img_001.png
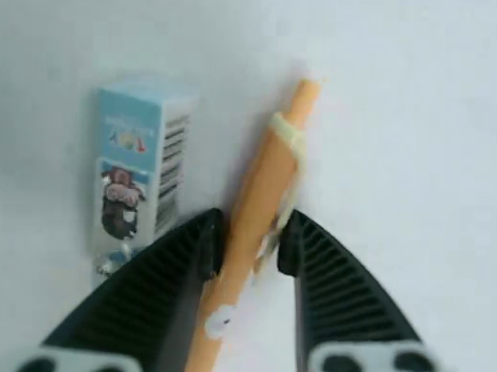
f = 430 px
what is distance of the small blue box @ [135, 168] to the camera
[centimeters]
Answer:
11.8
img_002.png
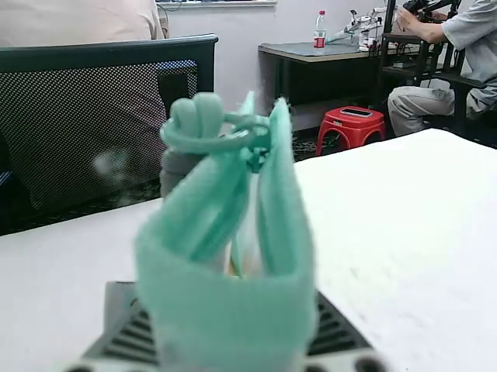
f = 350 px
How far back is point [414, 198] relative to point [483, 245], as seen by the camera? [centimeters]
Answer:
8.1
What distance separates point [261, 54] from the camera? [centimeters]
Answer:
235.7
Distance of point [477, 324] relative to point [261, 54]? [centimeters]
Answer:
232.6
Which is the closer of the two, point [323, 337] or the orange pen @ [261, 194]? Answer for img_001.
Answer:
point [323, 337]
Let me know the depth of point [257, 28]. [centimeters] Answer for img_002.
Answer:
227.3
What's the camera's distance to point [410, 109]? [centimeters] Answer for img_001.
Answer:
12.0
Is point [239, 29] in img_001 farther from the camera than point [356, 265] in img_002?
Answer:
no
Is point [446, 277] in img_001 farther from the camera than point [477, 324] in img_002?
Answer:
no
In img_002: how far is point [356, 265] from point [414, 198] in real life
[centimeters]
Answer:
13.8
